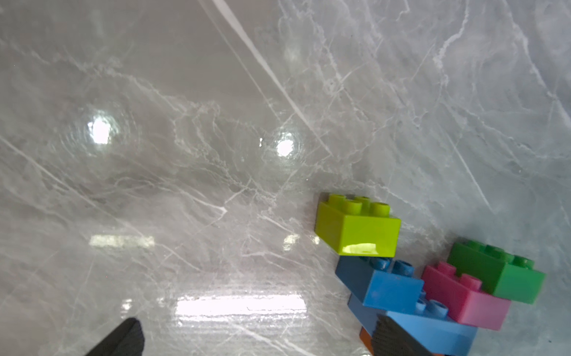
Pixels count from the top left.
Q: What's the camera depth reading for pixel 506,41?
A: 17.3 centimetres
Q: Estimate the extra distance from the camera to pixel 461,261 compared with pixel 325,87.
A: 2.8 centimetres
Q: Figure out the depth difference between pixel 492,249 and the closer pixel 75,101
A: 5.5 centimetres
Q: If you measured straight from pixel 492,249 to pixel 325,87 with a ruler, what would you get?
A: 14.1 centimetres
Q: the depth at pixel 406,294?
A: 13.6 centimetres
